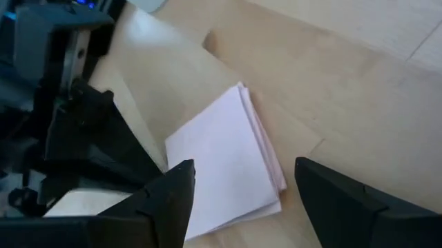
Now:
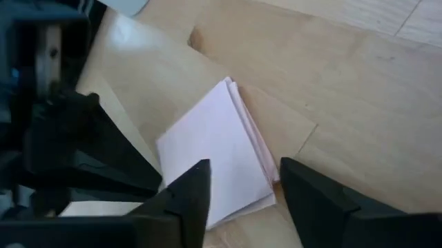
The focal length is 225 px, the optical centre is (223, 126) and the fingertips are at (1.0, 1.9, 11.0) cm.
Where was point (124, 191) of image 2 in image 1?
[129, 185]
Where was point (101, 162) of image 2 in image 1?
[110, 158]
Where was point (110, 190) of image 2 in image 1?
[117, 183]
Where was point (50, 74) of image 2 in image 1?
[75, 71]
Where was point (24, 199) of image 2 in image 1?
[34, 183]
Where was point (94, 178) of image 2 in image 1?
[102, 173]
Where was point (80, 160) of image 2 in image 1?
[92, 153]
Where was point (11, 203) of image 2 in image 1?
[20, 186]
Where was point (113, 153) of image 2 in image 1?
[121, 151]
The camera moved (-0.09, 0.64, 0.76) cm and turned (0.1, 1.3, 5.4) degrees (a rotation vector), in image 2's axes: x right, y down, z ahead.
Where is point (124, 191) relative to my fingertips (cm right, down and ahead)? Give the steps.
Match in image 1: (129, 185)
Lens distortion: small
Corrected for the turn = (129, 185) rotated by (-0.1, -1.3, -5.4) degrees = (129, 195)
Shift in x = 129 − 124 = 5 px, too small to triangulate
Depth by eye ≈ 13.9 cm
Right of the camera = (x − centre x) × depth / focal length = (124 − 223) × 13.9 / 225 = -6.1 cm
Down from the camera = (y − centre y) × depth / focal length = (191 − 126) × 13.9 / 225 = 4.0 cm
Offset = (right, down, depth) − fingertips = (-6.1, 4.0, 13.9) − (1.0, 1.9, 11.0) = (-7.1, 2.1, 2.9) cm
Would closing now pinch that exact spot? no
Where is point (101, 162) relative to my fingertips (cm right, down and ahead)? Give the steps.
Match in image 1: (110, 158)
Lens distortion: small
Corrected for the turn = (110, 158) rotated by (-0.1, -1.3, -5.4) degrees = (107, 170)
Shift in y = 170 − 162 = 8 px, too small to triangulate
Depth by eye ≈ 12.7 cm
Right of the camera = (x − centre x) × depth / focal length = (101 − 223) × 12.7 / 225 = -6.9 cm
Down from the camera = (y − centre y) × depth / focal length = (162 − 126) × 12.7 / 225 = 2.0 cm
Offset = (right, down, depth) − fingertips = (-6.9, 2.0, 12.7) − (1.0, 1.9, 11.0) = (-7.9, 0.1, 1.7) cm
Would closing now pinch that exact spot? no
